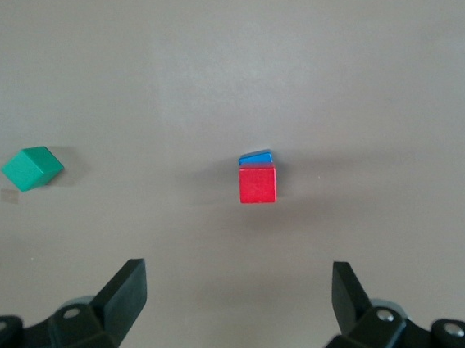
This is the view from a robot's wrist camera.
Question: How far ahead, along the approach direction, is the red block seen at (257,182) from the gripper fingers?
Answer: ~268 mm

